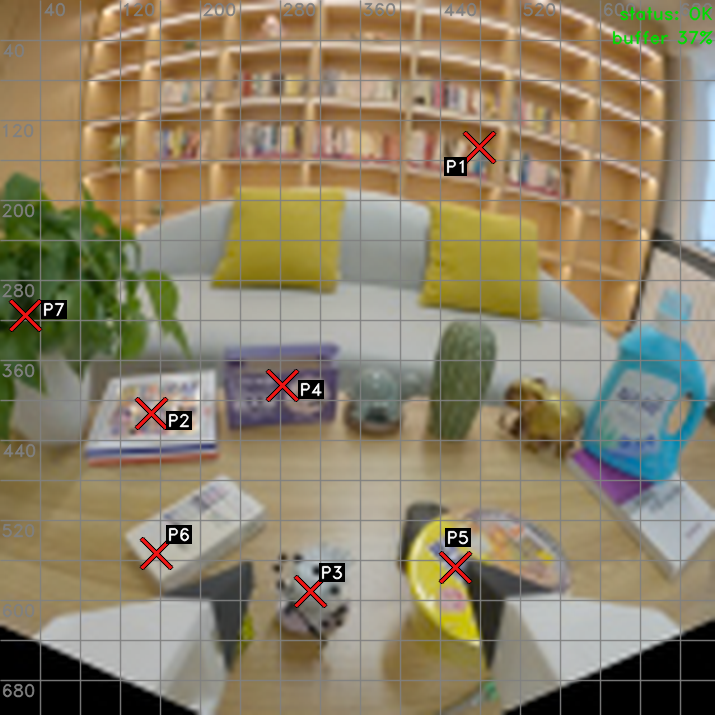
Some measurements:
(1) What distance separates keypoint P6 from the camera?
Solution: Roughly 0.334 m from the viewpoint.
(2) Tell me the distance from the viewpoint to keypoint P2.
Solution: It's roughly 0.532 m from the lens.
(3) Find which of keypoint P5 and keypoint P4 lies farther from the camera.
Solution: That's keypoint P4.
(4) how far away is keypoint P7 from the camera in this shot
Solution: It's roughly 0.332 m from the lens.
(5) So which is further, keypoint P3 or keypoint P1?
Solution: Keypoint P1 is farther.
